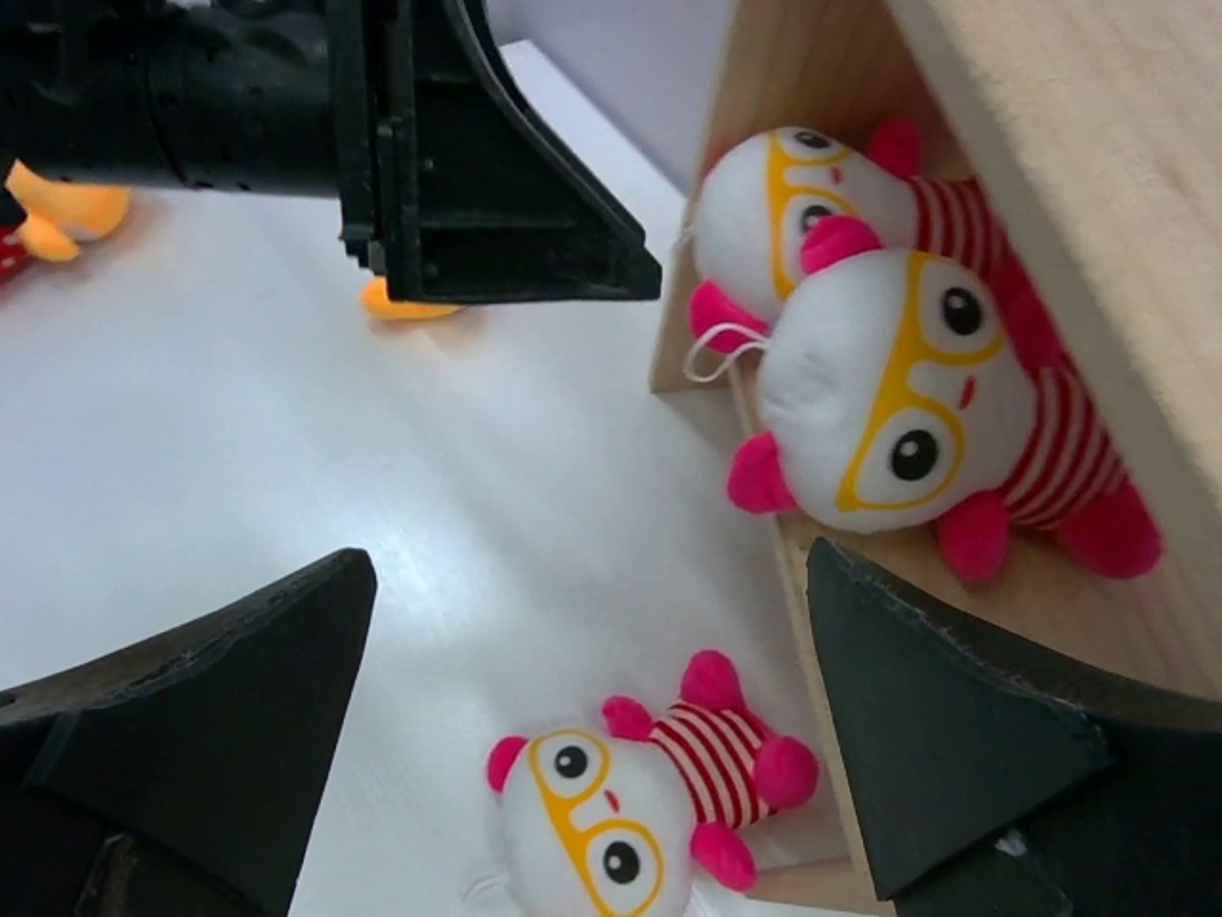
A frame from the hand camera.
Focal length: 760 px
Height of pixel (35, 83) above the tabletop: 38.9 cm.
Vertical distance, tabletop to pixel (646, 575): 0.0 cm.
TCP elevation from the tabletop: 39.9 cm.
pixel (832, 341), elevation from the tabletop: 30.3 cm.
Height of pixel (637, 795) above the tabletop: 7.8 cm.
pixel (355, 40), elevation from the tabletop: 40.9 cm.
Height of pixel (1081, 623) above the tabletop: 21.5 cm.
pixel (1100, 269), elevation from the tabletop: 42.8 cm.
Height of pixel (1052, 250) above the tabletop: 42.3 cm.
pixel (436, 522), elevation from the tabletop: 0.0 cm.
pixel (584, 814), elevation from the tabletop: 8.4 cm.
